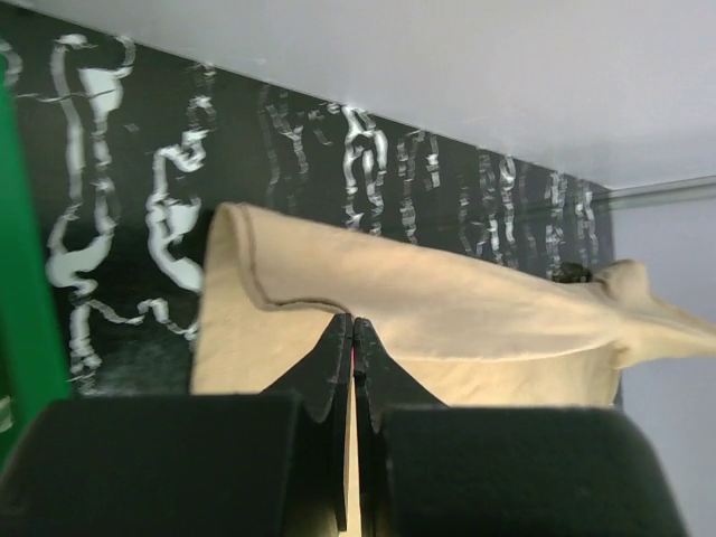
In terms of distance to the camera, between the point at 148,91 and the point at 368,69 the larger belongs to the point at 368,69.
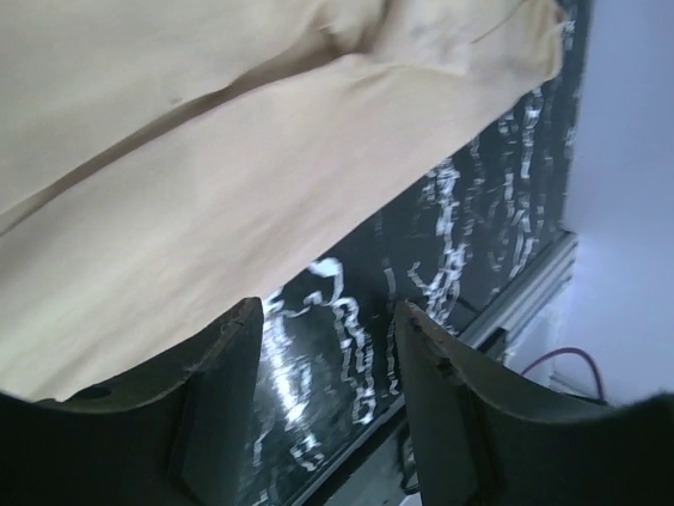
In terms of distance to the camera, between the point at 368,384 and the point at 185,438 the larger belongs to the point at 368,384.
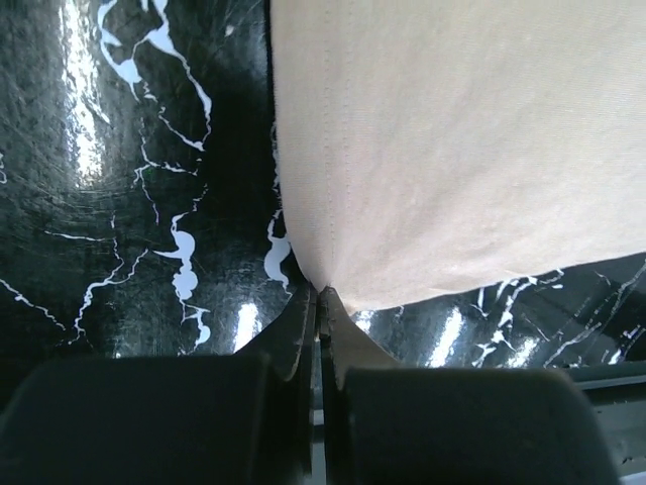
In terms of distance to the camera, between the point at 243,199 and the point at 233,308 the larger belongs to the point at 233,308.
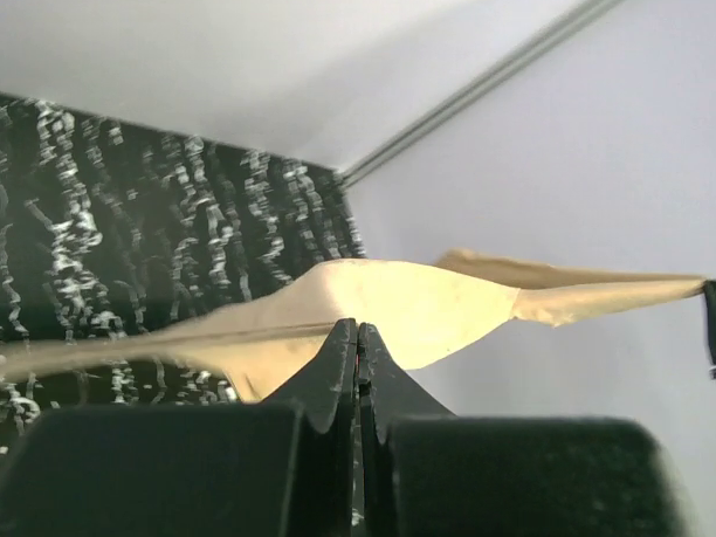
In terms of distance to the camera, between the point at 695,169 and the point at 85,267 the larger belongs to the point at 695,169.
